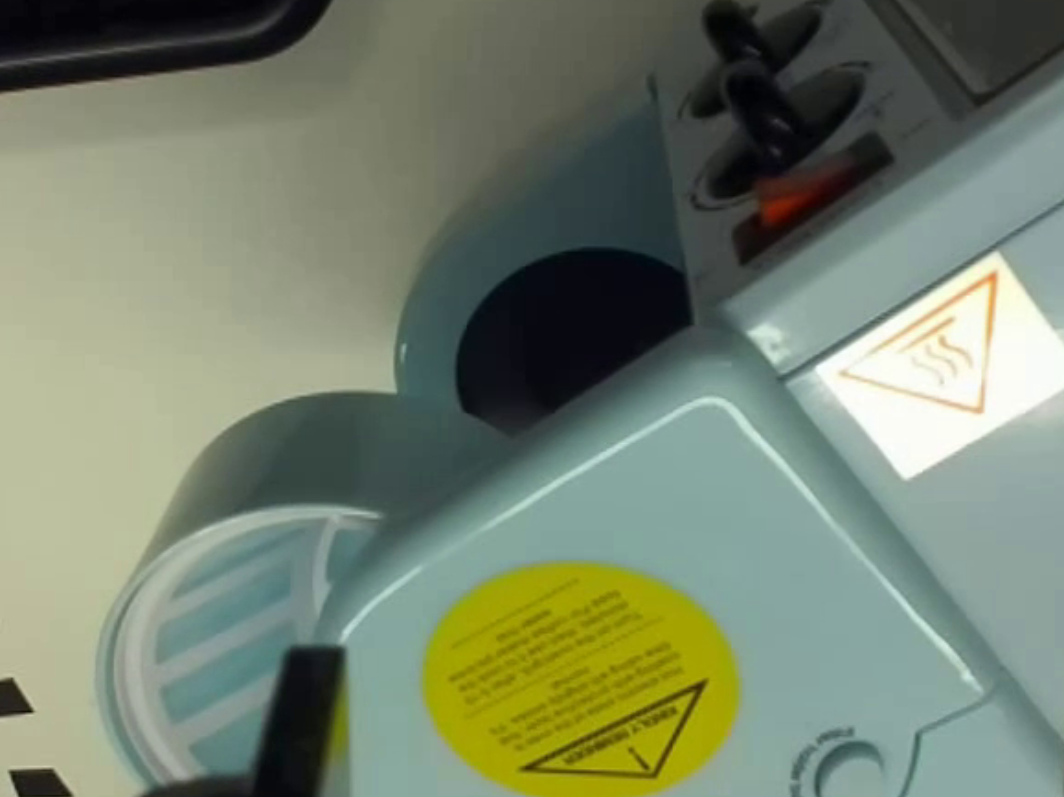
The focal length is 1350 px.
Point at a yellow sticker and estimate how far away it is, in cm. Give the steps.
Location: (579, 674)
Edges: (423, 683), (737, 683)
Apparent size = 737 - 423 = 314 px
True size ~ 6.6 cm
Distance = focal length * true size / apparent size = 1350 * 6.6 / 314 = 28.4 cm
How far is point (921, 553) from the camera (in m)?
0.26
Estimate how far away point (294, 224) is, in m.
0.44
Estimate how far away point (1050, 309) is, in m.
0.23
